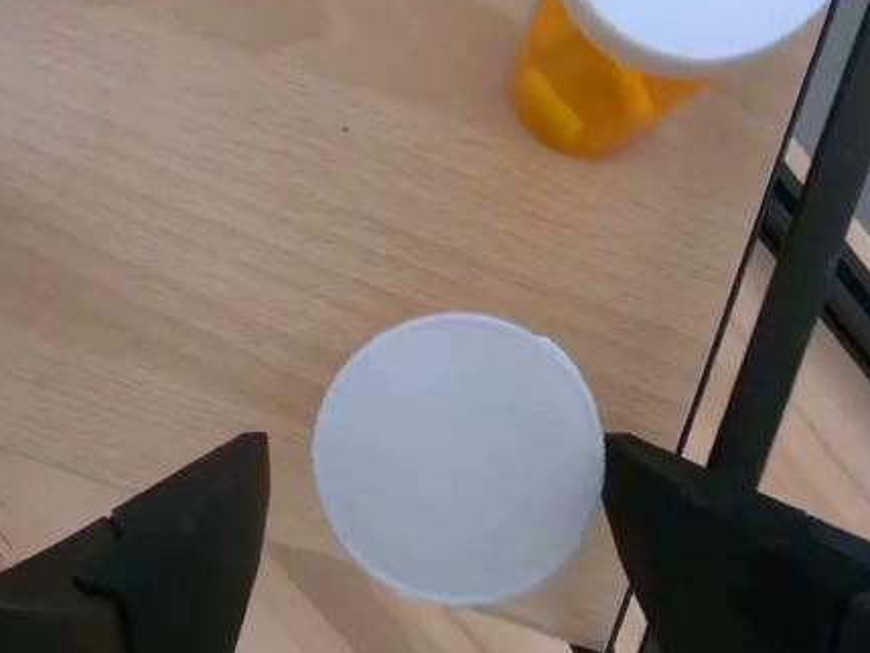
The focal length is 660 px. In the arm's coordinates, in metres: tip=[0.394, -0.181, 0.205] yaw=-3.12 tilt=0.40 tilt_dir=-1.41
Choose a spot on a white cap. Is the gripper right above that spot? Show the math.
White cap: pixel (459, 451)
Where the gripper would land: (443, 455)
Error right in the picture ≈ 0.002 m
Error up in the picture ≈ 0.002 m
Picture right, in the arm's axes = (cos(yaw), sin(yaw)) = (cos(-3.12), sin(-3.12)) = (-1.000, -0.022)
Picture up, in the arm's axes = (-sin(yaw), cos(yaw)) = (0.022, -1.000)
Move = error right · picture right + error up · picture up = 0.002 · (-1.000, -0.022) + 0.002 · (0.022, -1.000) = (-0.002, -0.002) m
Target = tip + move = (0.394, -0.181) + (-0.002, -0.002) = (0.392, -0.183) m
Distance to move = √((-0.002)² + (-0.002)²) = 0.003 m
Lined up (within 0.02 m)? 0.003 < 0.02, so yes
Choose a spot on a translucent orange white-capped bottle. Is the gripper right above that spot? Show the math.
Translucent orange white-capped bottle: pixel (635, 35)
Where the gripper would land: (443, 455)
Error right in the picture ≈ 0.029 m
Error up in the picture ≈ 0.065 m
Picture right, in the arm's axes = (cos(yaw), sin(yaw)) = (cos(-3.12), sin(-3.12)) = (-1.000, -0.022)
Picture up, in the arm's axes = (-sin(yaw), cos(yaw)) = (0.022, -1.000)
Move = error right · picture right + error up · picture up = 0.029 · (-1.000, -0.022) + 0.065 · (0.022, -1.000) = (-0.028, -0.066) m
Target = tip + move = (0.394, -0.181) + (-0.028, -0.066) = (0.366, -0.247) m
Distance to move = √((-0.028)² + (-0.066)²) = 0.072 m
Lined up (within 0.02 m)? 0.072 ≥ 0.02, so no
